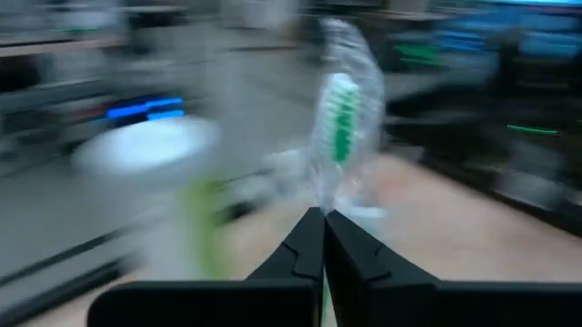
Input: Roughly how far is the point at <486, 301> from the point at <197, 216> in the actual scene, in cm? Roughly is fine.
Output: Around 30 centimetres
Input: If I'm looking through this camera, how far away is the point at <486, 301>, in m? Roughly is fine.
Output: Around 0.04 metres
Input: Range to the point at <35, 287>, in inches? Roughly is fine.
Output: Around 52 inches
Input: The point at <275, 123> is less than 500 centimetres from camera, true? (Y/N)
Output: Y
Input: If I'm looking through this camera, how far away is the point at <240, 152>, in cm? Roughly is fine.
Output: Around 245 centimetres
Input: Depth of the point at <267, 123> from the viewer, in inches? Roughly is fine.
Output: Around 117 inches
